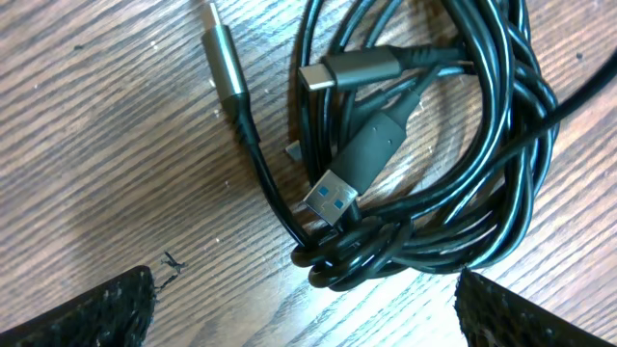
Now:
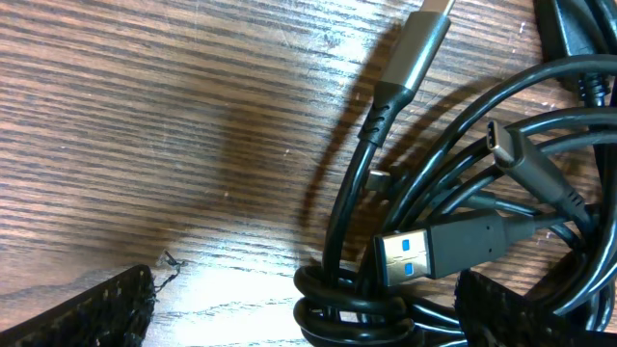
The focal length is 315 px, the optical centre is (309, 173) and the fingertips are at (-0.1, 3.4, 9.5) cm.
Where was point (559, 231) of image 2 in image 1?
[450, 72]
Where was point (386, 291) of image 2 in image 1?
[353, 220]
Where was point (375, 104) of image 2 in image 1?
[230, 118]
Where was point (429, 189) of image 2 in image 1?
[321, 133]
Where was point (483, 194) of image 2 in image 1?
[372, 97]
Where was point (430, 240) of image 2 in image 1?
[337, 173]
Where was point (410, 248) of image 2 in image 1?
[328, 189]
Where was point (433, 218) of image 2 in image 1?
[340, 146]
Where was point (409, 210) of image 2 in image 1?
[317, 159]
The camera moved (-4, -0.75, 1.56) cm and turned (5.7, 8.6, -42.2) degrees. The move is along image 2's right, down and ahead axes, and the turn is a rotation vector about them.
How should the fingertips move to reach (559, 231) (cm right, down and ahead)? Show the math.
Match in image 1: (450, 72)
Lens distortion: small
Without the rotation = (450, 72) rotated by (-5.7, -8.6, 42.2) degrees = (417, 203)
Disparity in x = 417 - 559 = -142 px
Pixels from centre = 417 - 309 = 108 px
Depth = (focal length * move right - pixels from centre * move ahead) / disparity = (315 * (-4) - 108 * 1.56) / (-142) = (-1260 - 168.48) / (-142) = -1428.48 / (-142) = 10.1 cm
Right of the camera: about 8.2 cm
Down from the camera: about 1.9 cm
Offset = (right, down, depth) - fingertips = (8.2, 1.9, 10.1) - (-0.1, 3.4, 9.5) = (8.3, -1.5, 0.6) cm
Between the fingers? no
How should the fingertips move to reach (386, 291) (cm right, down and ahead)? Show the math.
Match in image 1: (353, 220)
Lens distortion: small
Without the rotation = (353, 220) rotated by (-5.7, -8.6, 42.2) degrees = (255, 251)
Disparity in x = 255 - 386 = -131 px
Pixels from centre = 255 - 309 = -54 px
Depth = (focal length * move right - pixels from centre * move ahead) / disparity = (315 * (-4) - (-54) * 1.56) / (-131) = (-1260 - (-84.24)) / (-131) = -1175.76 / (-131) = 9.0 cm
Right of the camera = (x - centre x) * depth / focal length = (386 - 309) * 9.0 / 315 = 2.2 cm
Down from the camera = (y - centre y) * depth / focal length = (291 - 173) * 9.0 / 315 = 3.4 cm
Offset = (right, down, depth) - fingertips = (2.2, 3.4, 9.0) - (-0.1, 3.4, 9.5) = (2.3, 0.0, -0.5) cm
Between the fingers? maybe
